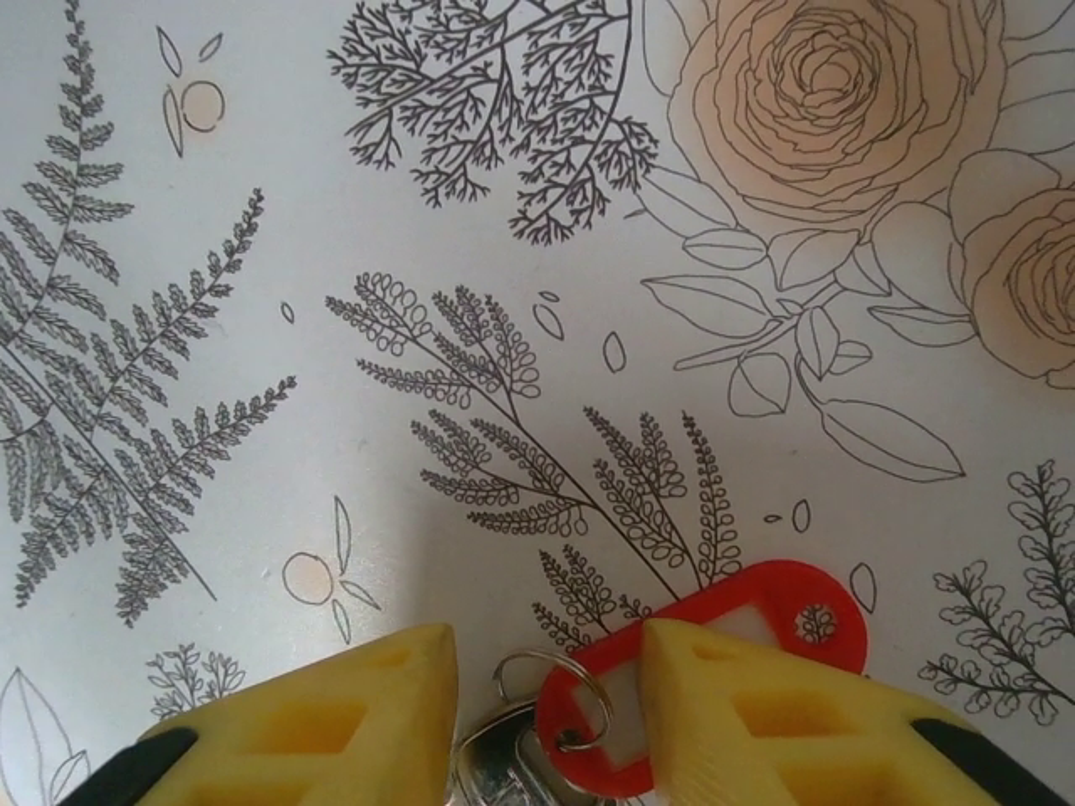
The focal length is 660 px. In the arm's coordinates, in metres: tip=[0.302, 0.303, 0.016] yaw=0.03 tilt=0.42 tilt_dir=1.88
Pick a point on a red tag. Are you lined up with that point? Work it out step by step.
Red tag: at (790, 608)
Spot straight below the gripper: (553, 642)
Error right in the image ≈ 0.033 m
Error up in the image ≈ 0.006 m
Image right, in the arm's axes = (cos(yaw), sin(yaw)) = (cos(0.03), sin(0.03)) = (1.000, 0.030)
Image up, in the arm's axes = (-sin(yaw), cos(yaw)) = (-0.030, 1.000)
Move = error right × image right + error up × image up = 0.033 × (1.000, 0.030) + 0.006 × (-0.030, 1.000) = (0.033, 0.007) m
Target = tip + move = (0.302, 0.303) + (0.033, 0.007) = (0.335, 0.310) m
Length of the move = √(0.033² + 0.007²) = 0.034 m
Lined up (within 0.02 m)? 0.034 ≥ 0.02, so no
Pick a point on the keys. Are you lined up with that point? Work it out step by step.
Keys: at (513, 769)
Spot straight below the gripper: (553, 642)
Error right in the image ≈ -0.007 m
Error up in the image ≈ -0.021 m
Image right, in the arm's axes = (cos(yaw), sin(yaw)) = (cos(0.03), sin(0.03)) = (1.000, 0.030)
Image up, in the arm's axes = (-sin(yaw), cos(yaw)) = (-0.030, 1.000)
Move = error right × image right + error up × image up = -0.007 × (1.000, 0.030) + (-0.021) × (-0.030, 1.000) = (-0.006, -0.021) m
Target = tip + move = (0.302, 0.303) + (-0.006, -0.021) = (0.296, 0.282) m
Length of the move = √((-0.006)² + (-0.021)²) = 0.022 m
Lined up (within 0.02 m)? 0.022 ≥ 0.02, so no
